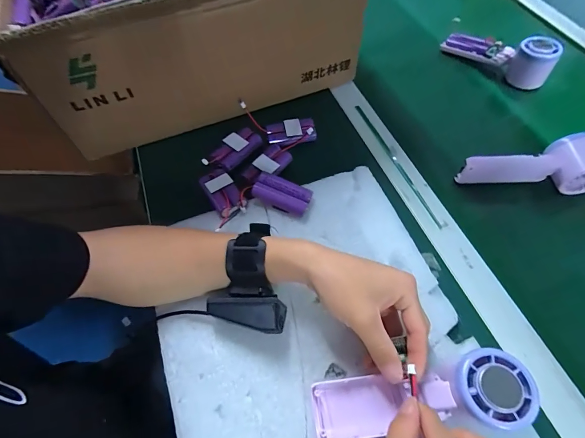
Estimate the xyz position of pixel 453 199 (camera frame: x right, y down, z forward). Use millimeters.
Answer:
(228, -27, 477)

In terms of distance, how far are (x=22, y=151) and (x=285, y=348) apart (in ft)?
2.59

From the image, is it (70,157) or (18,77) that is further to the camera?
(70,157)

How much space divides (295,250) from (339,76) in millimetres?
331

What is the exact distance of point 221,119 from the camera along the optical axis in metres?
0.48

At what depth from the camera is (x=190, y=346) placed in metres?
0.32

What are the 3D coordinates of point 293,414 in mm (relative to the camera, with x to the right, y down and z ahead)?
(1, 170, 290)

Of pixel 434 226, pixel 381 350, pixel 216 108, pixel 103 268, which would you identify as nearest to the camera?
pixel 381 350

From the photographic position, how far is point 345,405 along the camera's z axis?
0.28 m

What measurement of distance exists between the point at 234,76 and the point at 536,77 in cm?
45.4

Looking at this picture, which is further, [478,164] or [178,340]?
[478,164]

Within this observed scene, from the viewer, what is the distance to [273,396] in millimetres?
296

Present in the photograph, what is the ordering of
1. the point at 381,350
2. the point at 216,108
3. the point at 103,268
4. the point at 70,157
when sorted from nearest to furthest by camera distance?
the point at 381,350 < the point at 103,268 < the point at 216,108 < the point at 70,157

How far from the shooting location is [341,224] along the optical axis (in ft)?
1.28

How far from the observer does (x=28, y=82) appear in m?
0.34

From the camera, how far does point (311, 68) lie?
1.535ft

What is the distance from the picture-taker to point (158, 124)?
17.83 inches

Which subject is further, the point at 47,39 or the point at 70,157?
the point at 70,157

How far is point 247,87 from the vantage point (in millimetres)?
455

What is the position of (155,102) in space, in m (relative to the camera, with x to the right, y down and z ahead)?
(-0.176, -0.150, 0.429)

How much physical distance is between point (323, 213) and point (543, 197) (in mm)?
292

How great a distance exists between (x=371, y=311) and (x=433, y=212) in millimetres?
195

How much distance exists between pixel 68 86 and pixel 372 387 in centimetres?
42.0
